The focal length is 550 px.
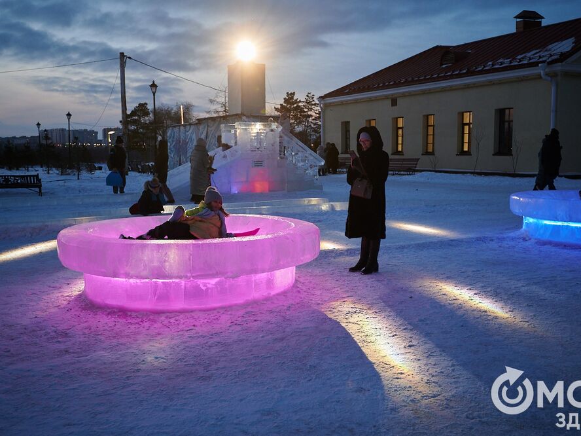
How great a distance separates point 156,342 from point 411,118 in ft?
86.4

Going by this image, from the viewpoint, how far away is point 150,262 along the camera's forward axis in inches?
197

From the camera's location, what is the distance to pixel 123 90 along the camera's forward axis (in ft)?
82.0

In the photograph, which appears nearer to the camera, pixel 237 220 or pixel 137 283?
pixel 137 283

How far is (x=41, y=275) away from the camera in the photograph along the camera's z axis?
6783 mm

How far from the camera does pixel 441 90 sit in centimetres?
2706

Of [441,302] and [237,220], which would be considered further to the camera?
[237,220]

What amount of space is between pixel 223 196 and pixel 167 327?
457 inches

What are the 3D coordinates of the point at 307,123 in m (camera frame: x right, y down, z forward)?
(2.28, -12.41, 72.79)

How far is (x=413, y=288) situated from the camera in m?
6.03

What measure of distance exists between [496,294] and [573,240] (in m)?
3.43

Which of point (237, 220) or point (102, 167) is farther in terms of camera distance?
point (102, 167)

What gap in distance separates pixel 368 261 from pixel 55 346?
3.69 m

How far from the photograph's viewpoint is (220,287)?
530 cm

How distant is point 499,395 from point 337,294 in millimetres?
2527

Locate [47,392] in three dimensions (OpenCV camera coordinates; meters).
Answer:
(-1.54, 1.11, 3.53)

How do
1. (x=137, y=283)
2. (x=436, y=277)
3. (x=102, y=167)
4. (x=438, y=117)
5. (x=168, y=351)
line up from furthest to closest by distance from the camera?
(x=102, y=167), (x=438, y=117), (x=436, y=277), (x=137, y=283), (x=168, y=351)

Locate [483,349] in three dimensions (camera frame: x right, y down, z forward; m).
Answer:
(1.46, 1.00, 4.18)

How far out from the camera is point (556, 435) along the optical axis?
298cm

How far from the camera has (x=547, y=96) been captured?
2220cm

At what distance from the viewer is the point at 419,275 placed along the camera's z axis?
21.7 feet

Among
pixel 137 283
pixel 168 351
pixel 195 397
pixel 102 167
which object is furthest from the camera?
pixel 102 167

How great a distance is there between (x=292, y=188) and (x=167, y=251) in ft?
43.6
